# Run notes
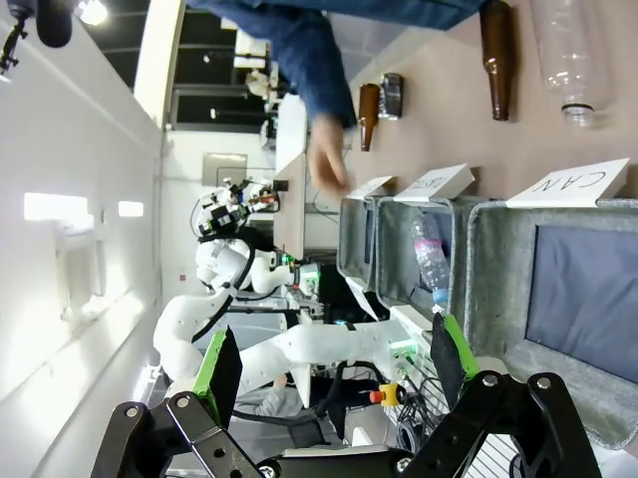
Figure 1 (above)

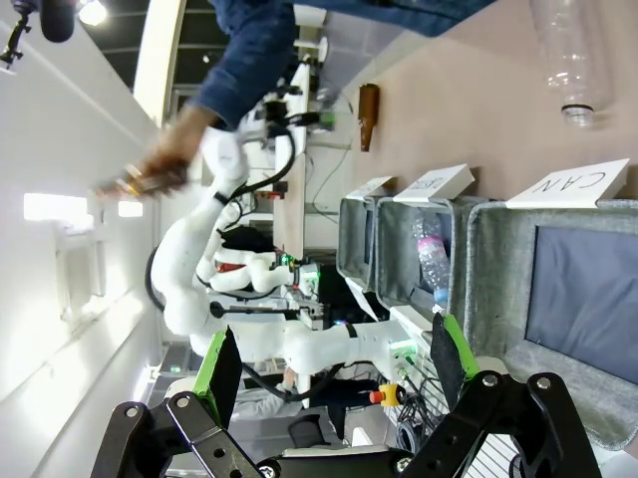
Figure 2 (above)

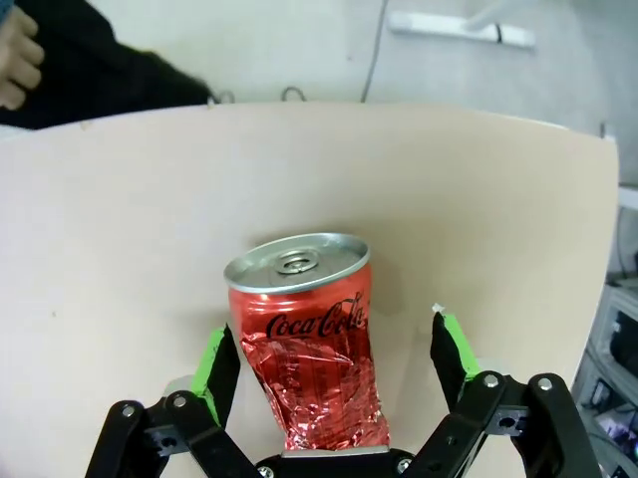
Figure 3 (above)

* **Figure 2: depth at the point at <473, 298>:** 16 inches.
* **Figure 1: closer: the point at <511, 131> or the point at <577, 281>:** The point at <577, 281>.
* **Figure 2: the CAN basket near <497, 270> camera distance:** 16 inches.
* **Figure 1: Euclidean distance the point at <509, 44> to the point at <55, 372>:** 115 inches.
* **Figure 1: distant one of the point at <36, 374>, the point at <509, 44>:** The point at <36, 374>.
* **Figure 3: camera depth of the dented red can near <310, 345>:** 5 inches.
